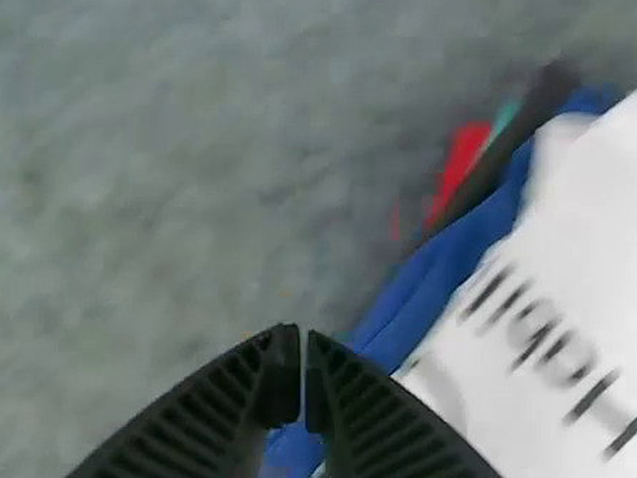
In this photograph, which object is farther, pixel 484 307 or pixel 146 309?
pixel 146 309

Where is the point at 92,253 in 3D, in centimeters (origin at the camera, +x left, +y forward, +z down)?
(8.4, 24.3, 0.6)

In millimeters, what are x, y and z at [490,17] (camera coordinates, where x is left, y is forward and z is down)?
(-71, 260, -91)

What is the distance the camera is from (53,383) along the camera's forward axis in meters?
0.242

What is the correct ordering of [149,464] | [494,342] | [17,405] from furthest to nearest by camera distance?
1. [17,405]
2. [494,342]
3. [149,464]

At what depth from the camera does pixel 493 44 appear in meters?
0.260

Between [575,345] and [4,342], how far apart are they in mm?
199

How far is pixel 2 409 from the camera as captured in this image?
0.788 ft

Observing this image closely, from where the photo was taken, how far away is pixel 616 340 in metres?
0.186

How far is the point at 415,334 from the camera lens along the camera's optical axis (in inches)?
7.60

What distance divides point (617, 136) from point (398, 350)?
0.307 feet

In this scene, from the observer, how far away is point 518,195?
0.200 meters

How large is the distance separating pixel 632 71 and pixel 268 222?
166 millimetres

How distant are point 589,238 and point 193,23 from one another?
0.540 feet

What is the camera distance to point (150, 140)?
0.246 m

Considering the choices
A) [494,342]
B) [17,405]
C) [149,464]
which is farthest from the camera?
[17,405]

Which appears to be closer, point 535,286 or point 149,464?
point 149,464

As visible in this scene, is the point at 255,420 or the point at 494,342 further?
the point at 494,342

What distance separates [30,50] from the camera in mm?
243

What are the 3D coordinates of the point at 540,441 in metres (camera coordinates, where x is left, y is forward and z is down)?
(-0.065, 0.186, 0.060)

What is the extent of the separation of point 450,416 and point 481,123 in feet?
0.412

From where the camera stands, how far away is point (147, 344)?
0.245m

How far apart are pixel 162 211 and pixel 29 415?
0.293 ft
